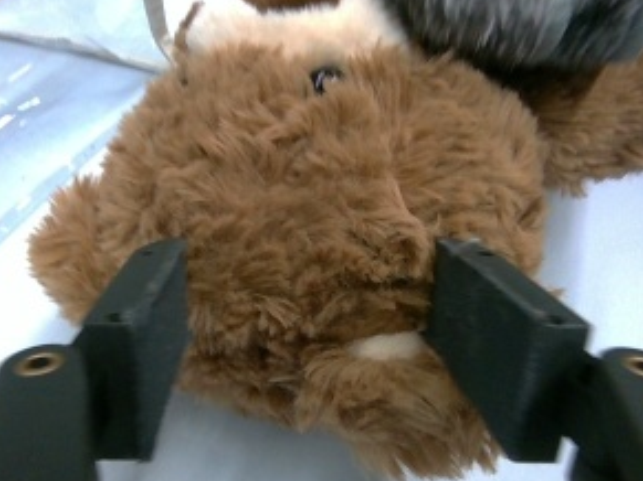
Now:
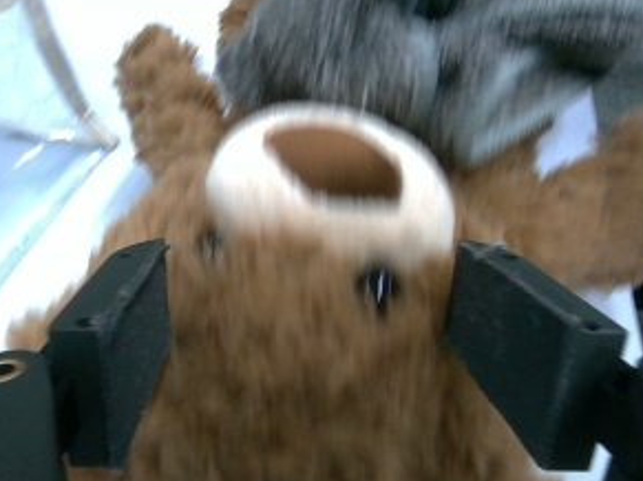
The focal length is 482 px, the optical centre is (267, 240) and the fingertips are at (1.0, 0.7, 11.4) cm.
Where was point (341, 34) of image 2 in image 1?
out of view
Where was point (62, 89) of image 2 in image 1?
[149, 8]
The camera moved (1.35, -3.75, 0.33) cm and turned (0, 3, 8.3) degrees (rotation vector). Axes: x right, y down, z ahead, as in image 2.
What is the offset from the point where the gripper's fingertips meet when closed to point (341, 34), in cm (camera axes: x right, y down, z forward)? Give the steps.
Match in image 1: out of view, so can't triangulate
Depth ≈ 14.8 cm
Right of the camera = (x − centre x) × depth ÷ focal length = (341 − 267) × 14.8 ÷ 482 = 2.3 cm
Down from the camera = (y − centre y) × depth ÷ focal length = (34 − 240) × 14.8 ÷ 482 = -6.3 cm
From the fingertips = (right, down, depth) − fingertips = (2.3, -6.3, 14.8) − (1.0, 0.7, 11.4) = (1.3, -7.0, 3.4) cm
Would the fingertips close on that exact spot? no
